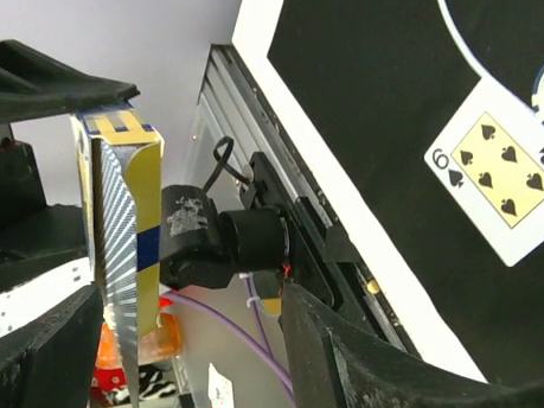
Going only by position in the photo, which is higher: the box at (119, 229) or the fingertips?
In the photo, the box at (119, 229) appears higher than the fingertips.
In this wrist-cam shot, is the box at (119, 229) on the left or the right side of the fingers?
Measured against the claw, the box at (119, 229) lies left.
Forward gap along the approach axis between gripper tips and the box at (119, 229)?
Measured along the approach axis, the fingertips are short of the box at (119, 229) by 11 millimeters.
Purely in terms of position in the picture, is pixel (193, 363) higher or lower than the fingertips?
Pixel (193, 363) is lower in the picture.
